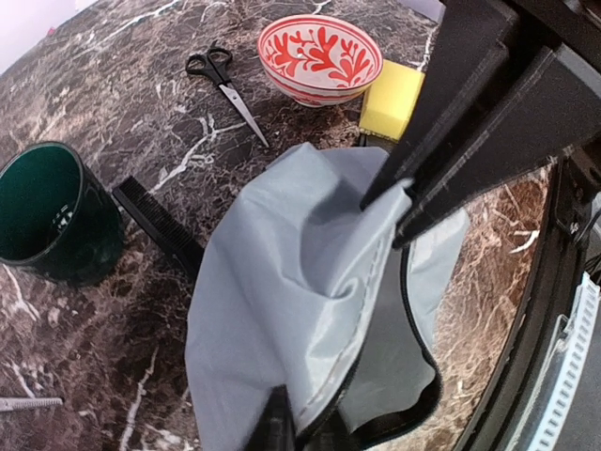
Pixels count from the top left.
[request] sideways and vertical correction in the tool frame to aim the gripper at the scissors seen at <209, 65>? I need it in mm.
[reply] 93 left and 120 up
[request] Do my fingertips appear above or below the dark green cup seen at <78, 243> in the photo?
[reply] below
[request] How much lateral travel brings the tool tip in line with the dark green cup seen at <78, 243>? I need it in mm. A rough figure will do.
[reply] 134 left
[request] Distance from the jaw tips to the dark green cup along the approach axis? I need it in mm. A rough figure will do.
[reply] 86
